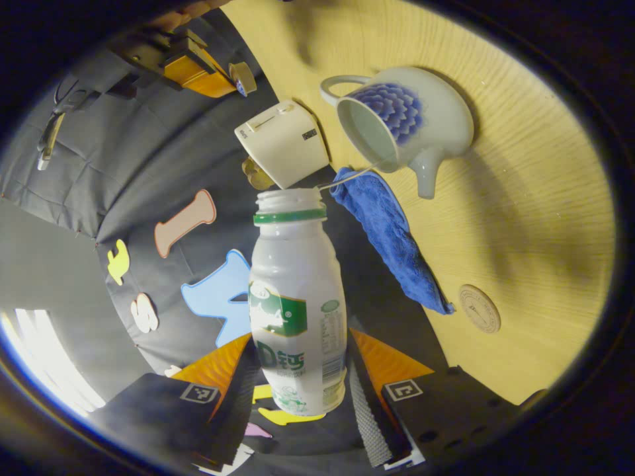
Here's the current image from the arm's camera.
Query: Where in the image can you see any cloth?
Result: x=392, y=244
